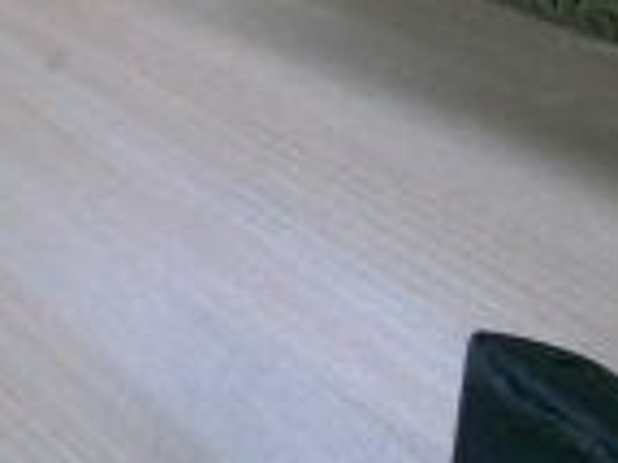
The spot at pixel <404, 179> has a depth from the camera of 16.7cm.
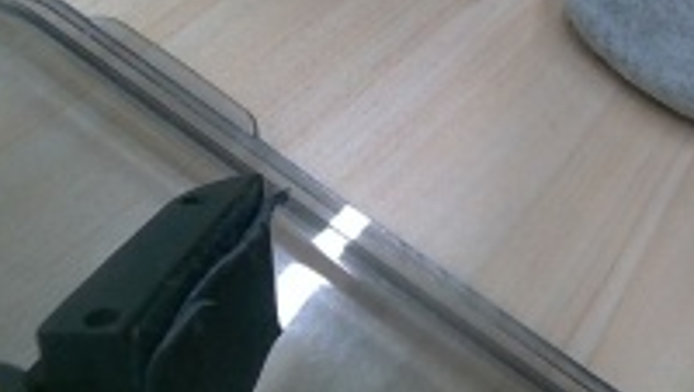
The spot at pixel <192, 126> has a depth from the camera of 15.2cm.
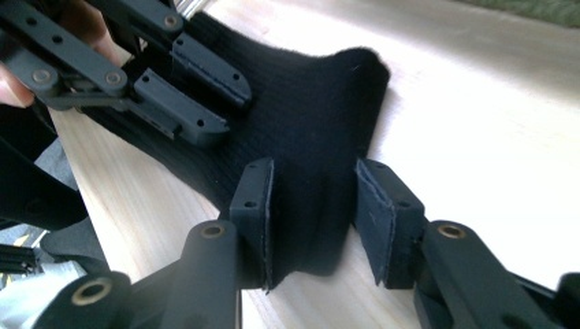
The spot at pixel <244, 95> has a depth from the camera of 12.0cm.
